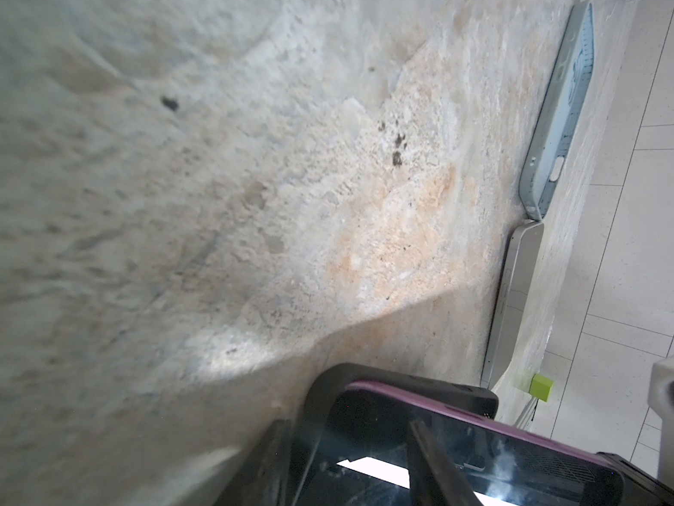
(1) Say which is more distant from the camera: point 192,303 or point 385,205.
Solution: point 385,205
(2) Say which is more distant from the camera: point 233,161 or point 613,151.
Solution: point 613,151
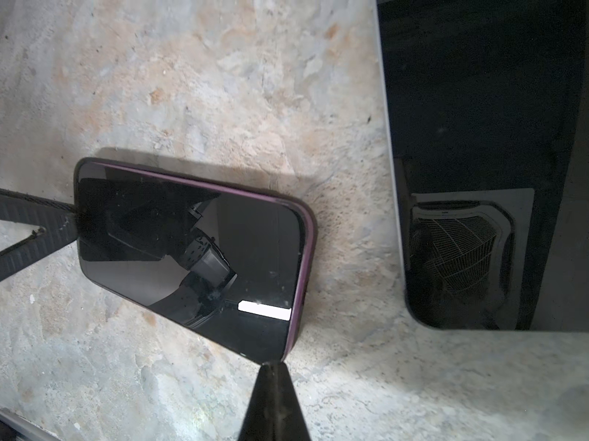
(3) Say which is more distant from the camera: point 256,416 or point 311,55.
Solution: point 311,55
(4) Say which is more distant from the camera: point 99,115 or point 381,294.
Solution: point 99,115
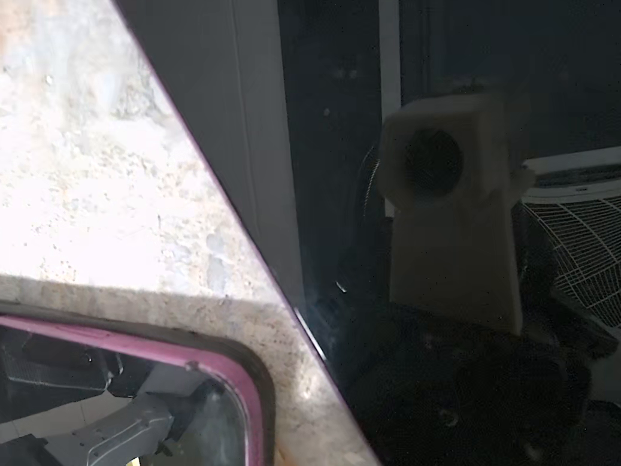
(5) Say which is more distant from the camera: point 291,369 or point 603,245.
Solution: point 291,369
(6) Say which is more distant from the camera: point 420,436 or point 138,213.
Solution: point 138,213
